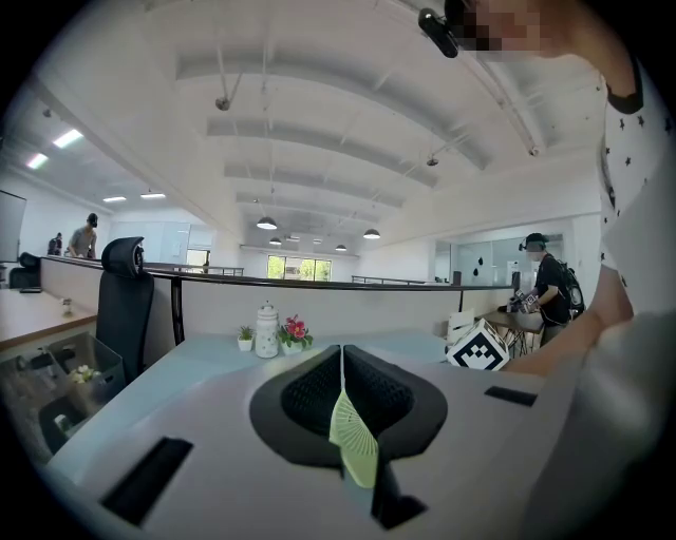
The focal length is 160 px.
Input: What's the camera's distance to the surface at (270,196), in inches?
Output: 188.9 in
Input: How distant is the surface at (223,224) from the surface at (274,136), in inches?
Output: 116.7 in
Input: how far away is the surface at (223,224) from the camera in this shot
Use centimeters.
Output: 405.3 cm
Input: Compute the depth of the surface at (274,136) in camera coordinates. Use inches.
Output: 97.1 in
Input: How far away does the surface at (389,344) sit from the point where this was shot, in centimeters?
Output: 68.9 cm
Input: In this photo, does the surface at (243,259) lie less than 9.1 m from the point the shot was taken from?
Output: Yes
